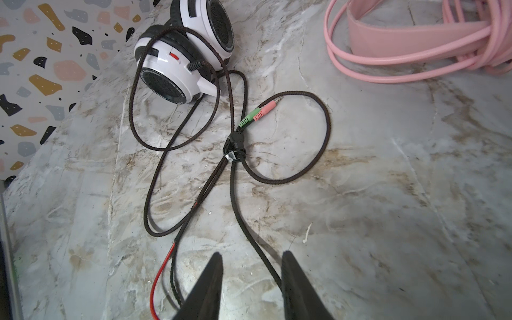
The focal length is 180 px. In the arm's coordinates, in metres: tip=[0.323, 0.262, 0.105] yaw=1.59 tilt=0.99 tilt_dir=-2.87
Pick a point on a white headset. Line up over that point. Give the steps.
White headset: at (178, 84)
Going straight down, the gripper lands at: (283, 258)
Gap right in the picture: about -0.107 m
Gap up in the picture: about 0.188 m
Picture right, in the arm's axes = (cos(yaw), sin(yaw)) = (cos(1.59), sin(1.59)) = (-0.019, 1.000)
Picture up, in the arm's axes = (-sin(yaw), cos(yaw)) = (-1.000, -0.019)
Move = gap right * picture right + gap up * picture up = -0.107 * (-0.019, 1.000) + 0.188 * (-1.000, -0.019) = (-0.186, -0.111) m
New position = tip + move = (0.323, 0.262) + (-0.186, -0.111) = (0.137, 0.151) m
Length of the move = sqrt((-0.186)^2 + (-0.111)^2) = 0.217 m
Lined up already (within 0.02 m)? 0.217 >= 0.02, so no
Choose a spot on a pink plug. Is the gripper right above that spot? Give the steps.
Pink plug: at (272, 103)
Going straight down, the gripper lands at: (283, 258)
Gap right in the picture: about 0.003 m
Gap up in the picture: about 0.166 m
Picture right, in the arm's axes = (cos(yaw), sin(yaw)) = (cos(1.59), sin(1.59)) = (-0.019, 1.000)
Picture up, in the arm's axes = (-sin(yaw), cos(yaw)) = (-1.000, -0.019)
Move = gap right * picture right + gap up * picture up = 0.003 * (-0.019, 1.000) + 0.166 * (-1.000, -0.019) = (-0.166, 0.000) m
New position = tip + move = (0.323, 0.262) + (-0.166, 0.000) = (0.157, 0.262) m
Length of the move = sqrt((-0.166)^2 + 0.000^2) = 0.166 m
Lined up (within 0.02 m)? 0.166 >= 0.02, so no
